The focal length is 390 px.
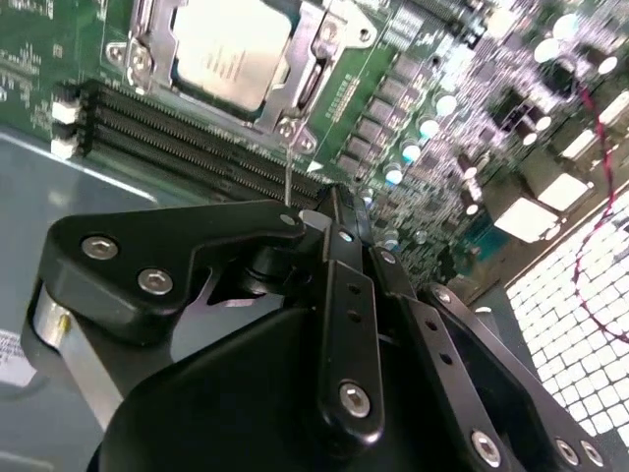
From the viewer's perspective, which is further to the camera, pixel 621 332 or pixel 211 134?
pixel 211 134

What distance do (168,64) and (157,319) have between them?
13.7 centimetres

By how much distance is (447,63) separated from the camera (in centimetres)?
16.5

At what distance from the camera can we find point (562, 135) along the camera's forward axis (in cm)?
17.3

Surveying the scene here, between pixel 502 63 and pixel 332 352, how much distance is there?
5.97 inches

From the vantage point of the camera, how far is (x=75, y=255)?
69mm

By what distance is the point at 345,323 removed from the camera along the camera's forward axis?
8.1cm

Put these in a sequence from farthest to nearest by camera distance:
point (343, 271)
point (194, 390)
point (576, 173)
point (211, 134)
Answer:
point (211, 134)
point (576, 173)
point (343, 271)
point (194, 390)

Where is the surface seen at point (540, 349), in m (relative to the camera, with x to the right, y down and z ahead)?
(0.096, 0.049, 0.163)

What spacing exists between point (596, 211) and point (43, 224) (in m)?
0.24

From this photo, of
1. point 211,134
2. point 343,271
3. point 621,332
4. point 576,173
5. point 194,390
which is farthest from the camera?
point 211,134

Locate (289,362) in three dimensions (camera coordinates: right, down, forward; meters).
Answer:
(-0.005, 0.025, 0.076)

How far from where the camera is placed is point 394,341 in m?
0.10

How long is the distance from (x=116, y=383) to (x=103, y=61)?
165mm

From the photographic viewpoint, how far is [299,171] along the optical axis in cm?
20.4

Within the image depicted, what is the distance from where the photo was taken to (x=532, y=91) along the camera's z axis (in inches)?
6.66

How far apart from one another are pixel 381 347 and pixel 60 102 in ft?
0.57

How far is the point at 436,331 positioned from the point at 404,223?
0.432ft

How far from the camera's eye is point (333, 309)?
0.08m

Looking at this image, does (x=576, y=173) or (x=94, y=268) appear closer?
(x=94, y=268)

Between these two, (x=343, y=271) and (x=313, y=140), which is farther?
(x=313, y=140)

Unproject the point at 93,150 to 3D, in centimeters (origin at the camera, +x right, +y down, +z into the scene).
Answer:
(-11.5, -4.3, 20.3)

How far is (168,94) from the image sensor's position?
182 millimetres
